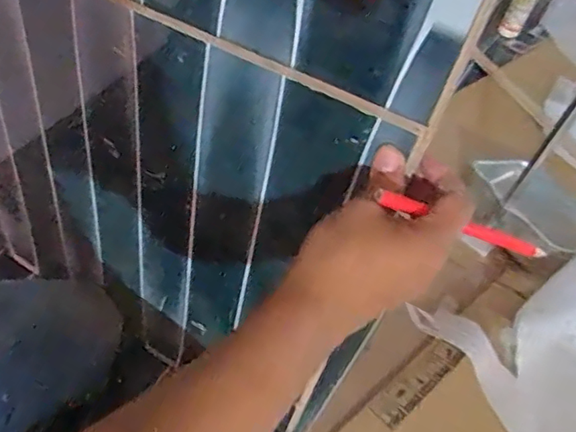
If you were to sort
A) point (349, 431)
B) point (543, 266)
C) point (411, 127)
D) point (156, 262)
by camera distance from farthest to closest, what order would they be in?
point (543, 266) → point (349, 431) → point (156, 262) → point (411, 127)

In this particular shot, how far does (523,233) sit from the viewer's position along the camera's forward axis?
0.91 meters

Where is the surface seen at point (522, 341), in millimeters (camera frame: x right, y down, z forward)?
(339, 180, 823)

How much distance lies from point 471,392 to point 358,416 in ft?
0.53

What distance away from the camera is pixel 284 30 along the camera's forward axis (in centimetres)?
36.4

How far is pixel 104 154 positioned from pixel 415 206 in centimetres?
33.1

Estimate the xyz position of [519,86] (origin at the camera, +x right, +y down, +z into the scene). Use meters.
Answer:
(0.570, -0.324, 1.344)

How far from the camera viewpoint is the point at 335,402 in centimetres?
77.5

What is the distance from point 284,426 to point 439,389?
22.3cm

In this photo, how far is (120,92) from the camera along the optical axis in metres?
0.46

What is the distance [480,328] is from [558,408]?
140 millimetres

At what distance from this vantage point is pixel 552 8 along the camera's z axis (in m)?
1.73

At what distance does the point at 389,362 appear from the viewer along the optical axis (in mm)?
816

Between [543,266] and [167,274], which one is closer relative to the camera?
[167,274]

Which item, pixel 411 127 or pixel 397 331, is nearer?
pixel 411 127

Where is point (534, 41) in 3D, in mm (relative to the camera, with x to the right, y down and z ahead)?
(653, -468, 1441)

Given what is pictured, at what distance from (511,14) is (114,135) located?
130.5 centimetres

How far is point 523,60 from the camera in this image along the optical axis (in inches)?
55.60

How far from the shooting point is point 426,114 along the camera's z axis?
36.1 centimetres

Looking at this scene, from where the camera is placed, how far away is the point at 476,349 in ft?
2.67

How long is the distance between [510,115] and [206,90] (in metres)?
1.00

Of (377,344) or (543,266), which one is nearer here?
(377,344)

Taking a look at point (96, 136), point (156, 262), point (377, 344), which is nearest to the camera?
point (96, 136)
